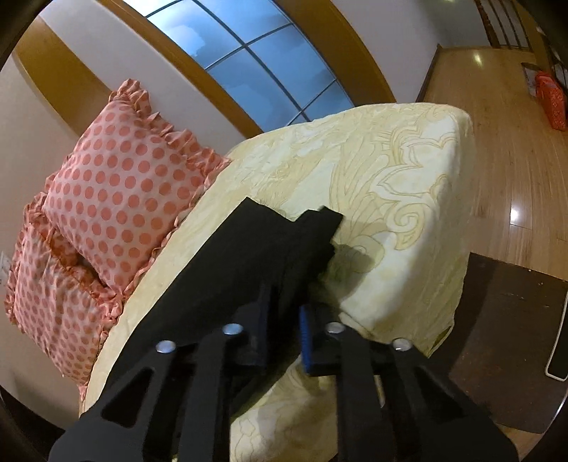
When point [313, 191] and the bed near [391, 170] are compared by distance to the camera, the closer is the bed near [391, 170].
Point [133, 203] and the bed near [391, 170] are 46 centimetres apart.
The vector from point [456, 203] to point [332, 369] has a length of 13 centimetres.
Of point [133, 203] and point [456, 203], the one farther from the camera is point [133, 203].
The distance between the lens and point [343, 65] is 102 centimetres.
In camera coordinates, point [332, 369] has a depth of 6 centimetres.
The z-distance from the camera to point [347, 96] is 124 centimetres.
